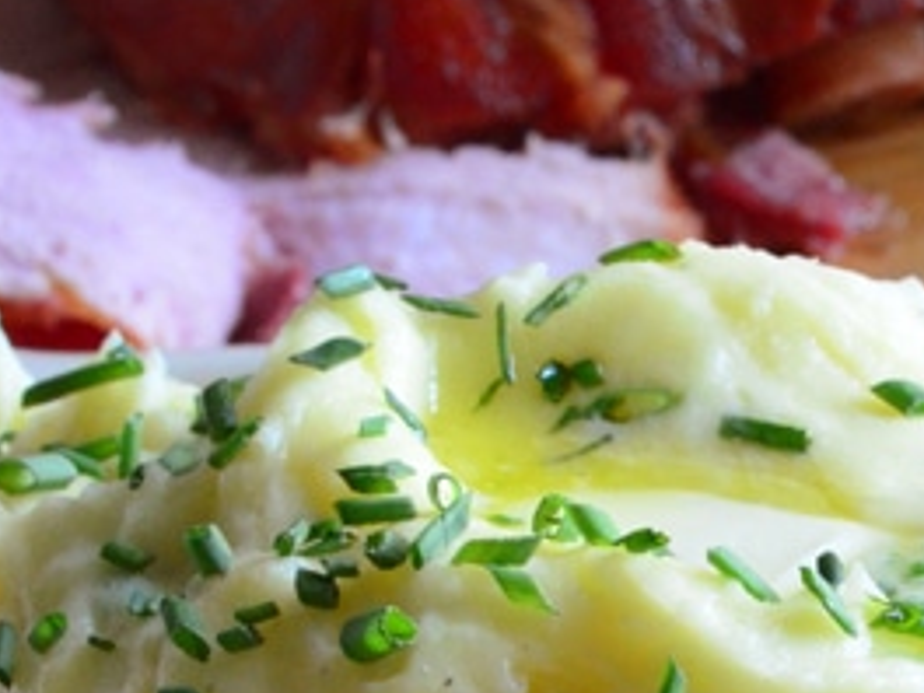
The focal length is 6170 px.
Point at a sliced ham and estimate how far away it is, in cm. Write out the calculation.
Location: (449, 218)
Opposite edges: (257, 239), (680, 194)
Size in pixels = sqrt((680 - 257)**2 + (239 - 194)**2) = 425 px
Real size ~ 5.9 cm
Distance from the camera = focal length * real size / size in pixels = 6170 * 5.9 / 425 = 85.7 cm
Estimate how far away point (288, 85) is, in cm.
89.5
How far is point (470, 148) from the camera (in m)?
0.879
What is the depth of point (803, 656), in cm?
57.4
